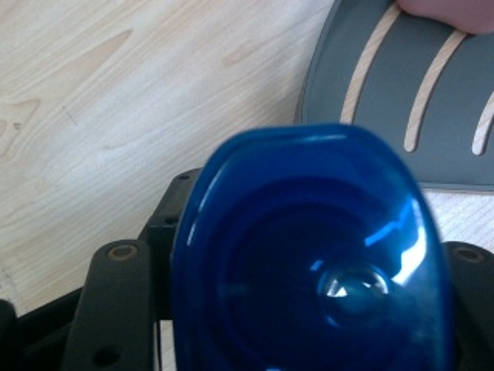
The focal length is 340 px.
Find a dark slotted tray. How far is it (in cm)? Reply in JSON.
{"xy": [457, 101], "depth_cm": 20.1}
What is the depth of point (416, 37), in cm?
20.4
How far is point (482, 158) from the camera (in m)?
0.199
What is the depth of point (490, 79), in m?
0.201
